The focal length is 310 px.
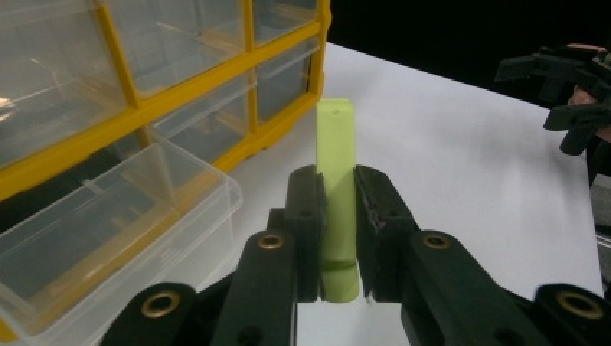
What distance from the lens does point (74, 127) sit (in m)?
0.19

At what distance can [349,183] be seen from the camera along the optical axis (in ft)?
0.29

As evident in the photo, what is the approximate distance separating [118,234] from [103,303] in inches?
3.88

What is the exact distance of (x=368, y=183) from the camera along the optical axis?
85 mm

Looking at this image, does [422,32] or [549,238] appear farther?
[422,32]

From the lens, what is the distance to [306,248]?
74 mm

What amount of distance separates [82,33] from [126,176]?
88mm

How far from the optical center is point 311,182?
0.281ft

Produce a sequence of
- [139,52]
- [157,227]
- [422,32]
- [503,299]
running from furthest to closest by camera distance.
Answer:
[422,32], [157,227], [139,52], [503,299]

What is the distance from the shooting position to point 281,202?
1.033 feet

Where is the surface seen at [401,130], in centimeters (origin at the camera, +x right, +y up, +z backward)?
(13.4, 5.8, -42.9)

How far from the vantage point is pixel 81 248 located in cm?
20.3

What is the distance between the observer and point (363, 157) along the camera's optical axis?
38.0 cm

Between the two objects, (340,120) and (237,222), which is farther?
(237,222)

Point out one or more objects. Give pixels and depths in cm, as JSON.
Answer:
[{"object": "pale green block", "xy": [336, 209], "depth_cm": 8.9}, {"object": "open drawer", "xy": [108, 238], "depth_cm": 22.0}]

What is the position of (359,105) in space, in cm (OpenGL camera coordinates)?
(8.2, 9.9, -46.4)

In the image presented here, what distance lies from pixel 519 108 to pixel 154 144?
1.781ft

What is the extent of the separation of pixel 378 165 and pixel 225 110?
0.19m
